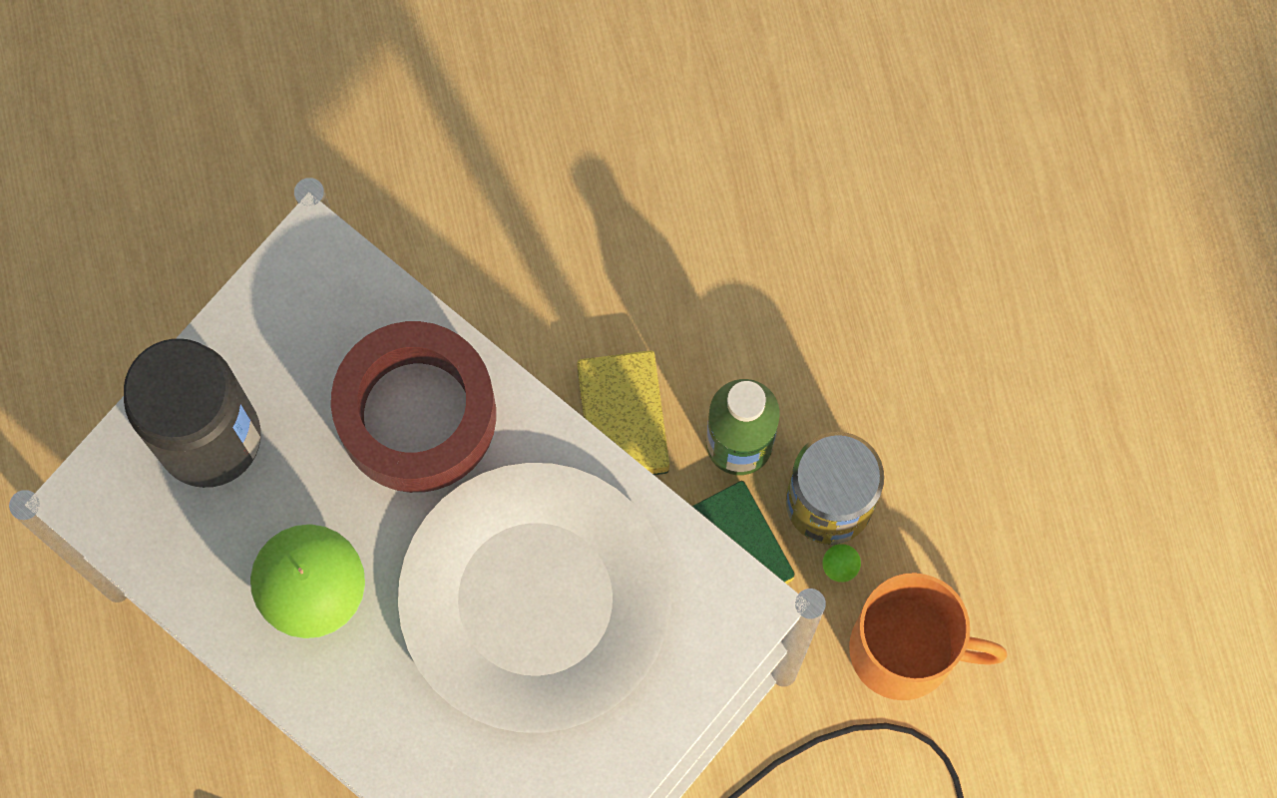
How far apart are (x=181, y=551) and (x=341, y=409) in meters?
0.156

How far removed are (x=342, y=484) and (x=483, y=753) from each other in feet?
0.711

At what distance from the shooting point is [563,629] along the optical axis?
6.337ft

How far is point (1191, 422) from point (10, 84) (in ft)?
3.490

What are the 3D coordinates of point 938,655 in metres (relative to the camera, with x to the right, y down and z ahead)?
(0.249, 0.213, 2.291)

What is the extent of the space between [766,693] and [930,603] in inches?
6.09

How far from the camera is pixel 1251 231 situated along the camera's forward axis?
238.1 centimetres

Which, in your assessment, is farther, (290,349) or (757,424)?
(757,424)

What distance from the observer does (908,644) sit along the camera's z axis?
90.29 inches

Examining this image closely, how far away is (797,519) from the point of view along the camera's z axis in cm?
228.1

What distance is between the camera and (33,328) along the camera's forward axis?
2.361m

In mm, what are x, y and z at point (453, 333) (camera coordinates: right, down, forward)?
(-130, -46, 1936)

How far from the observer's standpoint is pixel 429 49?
2.420 m

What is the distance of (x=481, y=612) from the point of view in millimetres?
1934

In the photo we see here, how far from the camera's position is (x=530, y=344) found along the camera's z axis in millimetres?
2358

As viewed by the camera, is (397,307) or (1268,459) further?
(1268,459)

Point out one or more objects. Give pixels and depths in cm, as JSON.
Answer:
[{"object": "bottle", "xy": [742, 426], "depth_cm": 220.5}]
